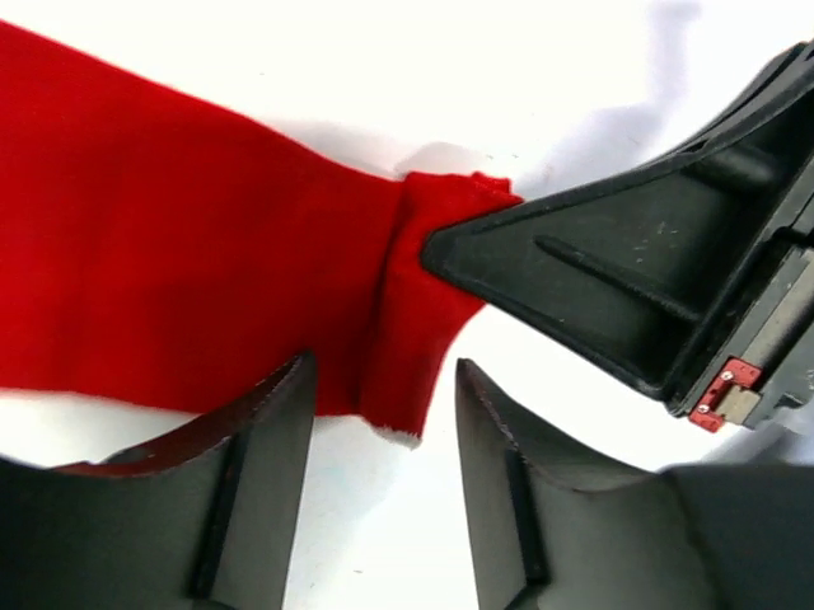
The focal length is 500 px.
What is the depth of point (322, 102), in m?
0.147
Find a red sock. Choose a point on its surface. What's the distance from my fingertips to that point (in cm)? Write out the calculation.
Where the fingertips would meet: pixel (385, 367), depth ≈ 14.9 cm
Red sock: pixel (185, 248), depth ≈ 13.3 cm
Forward = object depth − fingertip depth = 13.3 − 14.9 = -1.6 cm
Right of the fingertips ≈ -5.3 cm
Down from the fingertips ≈ -3.4 cm
Straight-line distance = √(forward² + right² + down²) = √((-1.6)² + (-5.3)² + (-3.4)²) = 6.5 cm
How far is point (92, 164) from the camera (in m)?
0.118
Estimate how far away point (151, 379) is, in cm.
13.8
